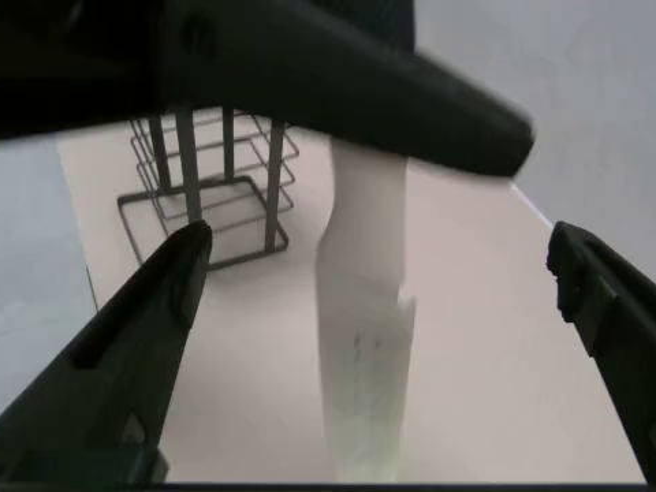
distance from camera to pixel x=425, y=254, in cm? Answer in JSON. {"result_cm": 47.3}
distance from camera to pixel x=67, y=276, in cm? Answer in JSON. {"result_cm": 122.8}
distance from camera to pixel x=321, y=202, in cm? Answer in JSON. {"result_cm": 49.6}
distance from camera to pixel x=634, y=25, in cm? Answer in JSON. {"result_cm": 44.1}
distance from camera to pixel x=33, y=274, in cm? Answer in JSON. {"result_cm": 122.2}
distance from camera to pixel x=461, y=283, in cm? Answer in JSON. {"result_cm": 45.6}
